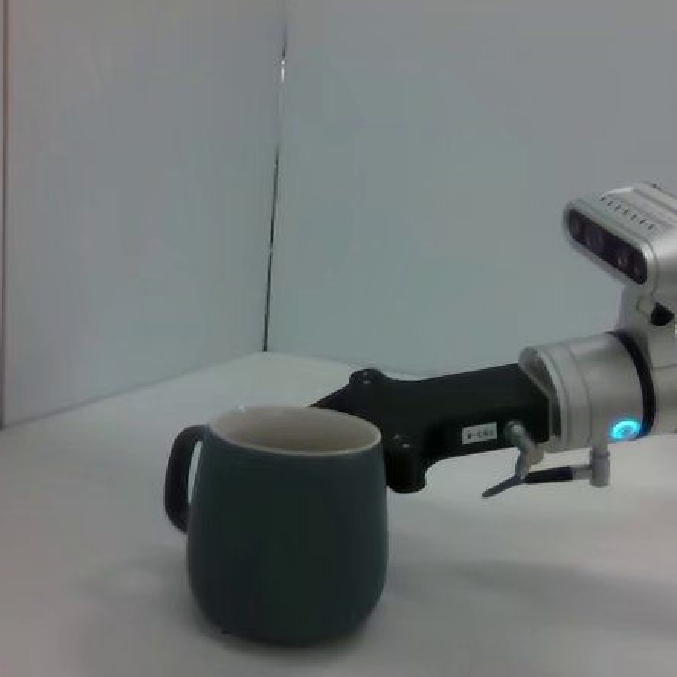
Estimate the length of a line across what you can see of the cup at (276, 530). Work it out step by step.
Physical size: about 10.9 cm
Edges: (276, 406), (276, 645)
Size in pixels = 645 - 406 = 239 px
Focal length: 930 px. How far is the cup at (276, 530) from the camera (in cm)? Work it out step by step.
Depth = focal length * physical size / size in pixels = 930 * 10.9 / 239 = 42.4 cm
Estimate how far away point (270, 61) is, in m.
0.91
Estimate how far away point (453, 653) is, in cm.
40.0
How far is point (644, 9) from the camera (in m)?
0.76
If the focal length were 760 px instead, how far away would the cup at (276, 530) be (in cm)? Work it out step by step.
Depth = focal length * physical size / size in pixels = 760 * 10.9 / 239 = 34.7 cm
